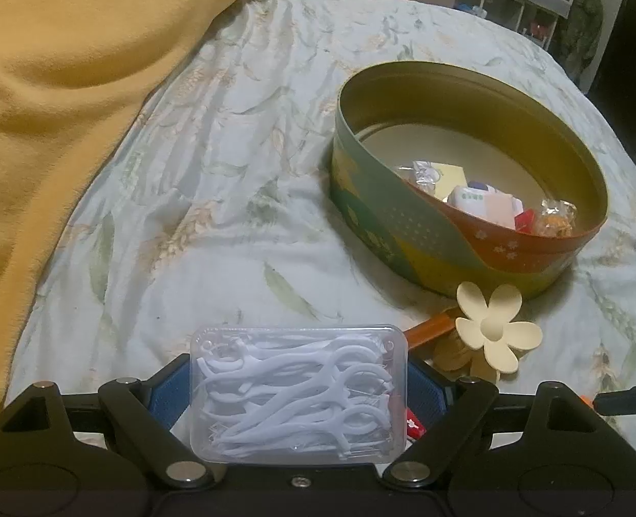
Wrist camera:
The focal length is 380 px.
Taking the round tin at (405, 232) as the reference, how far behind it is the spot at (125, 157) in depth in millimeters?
73

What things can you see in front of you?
Floss pick box, round tin with small wrapped items, flower-shaped item, yellow blanket, patterned sheet

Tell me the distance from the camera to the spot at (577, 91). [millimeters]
675

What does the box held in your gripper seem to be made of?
Clear plastic

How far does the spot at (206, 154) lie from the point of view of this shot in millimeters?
376

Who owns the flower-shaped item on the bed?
I can't tell from the photo who owns it.

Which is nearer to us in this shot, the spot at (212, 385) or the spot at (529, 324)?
spot at (212, 385)

